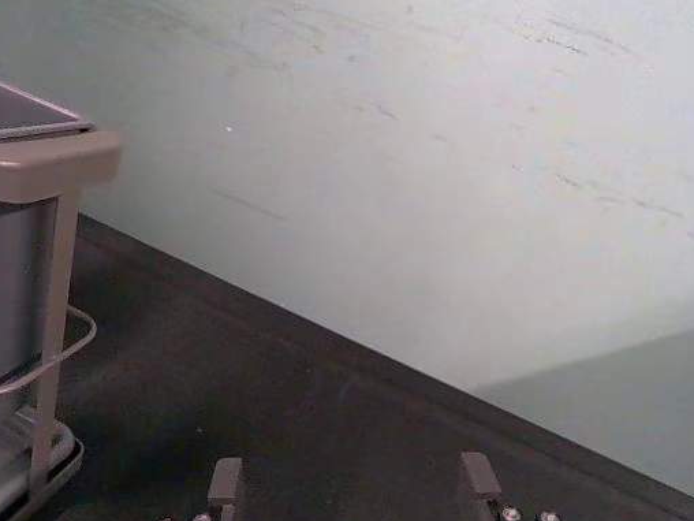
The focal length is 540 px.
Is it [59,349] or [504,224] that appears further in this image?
[504,224]

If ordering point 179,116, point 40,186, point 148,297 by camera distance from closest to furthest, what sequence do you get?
point 40,186
point 148,297
point 179,116

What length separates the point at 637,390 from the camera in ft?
2.298

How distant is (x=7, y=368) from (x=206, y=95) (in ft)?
1.947

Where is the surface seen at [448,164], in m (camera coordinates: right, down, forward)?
(0.123, -0.116, 0.666)

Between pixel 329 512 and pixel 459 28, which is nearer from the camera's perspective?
pixel 329 512

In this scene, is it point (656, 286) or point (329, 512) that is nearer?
point (329, 512)

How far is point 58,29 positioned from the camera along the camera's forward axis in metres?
0.740

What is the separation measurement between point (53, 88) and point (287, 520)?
2.472 feet

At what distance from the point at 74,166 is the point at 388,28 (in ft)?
1.789

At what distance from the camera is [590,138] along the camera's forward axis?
61.6 centimetres

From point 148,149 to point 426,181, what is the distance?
40.2 centimetres

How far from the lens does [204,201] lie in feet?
2.532

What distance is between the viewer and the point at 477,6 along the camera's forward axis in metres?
0.600

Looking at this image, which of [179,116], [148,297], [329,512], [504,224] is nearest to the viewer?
[329,512]

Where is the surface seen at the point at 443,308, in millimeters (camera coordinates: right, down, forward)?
(128, 65, 731)

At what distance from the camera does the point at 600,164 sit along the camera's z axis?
0.623 m

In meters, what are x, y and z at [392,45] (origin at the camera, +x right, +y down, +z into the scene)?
(0.052, -0.250, 0.636)

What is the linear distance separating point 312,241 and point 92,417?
48.9 cm

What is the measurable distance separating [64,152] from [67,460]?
161 millimetres

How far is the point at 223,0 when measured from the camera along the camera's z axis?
668 millimetres

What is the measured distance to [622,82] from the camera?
59.1cm

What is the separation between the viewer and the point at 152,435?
28.4cm
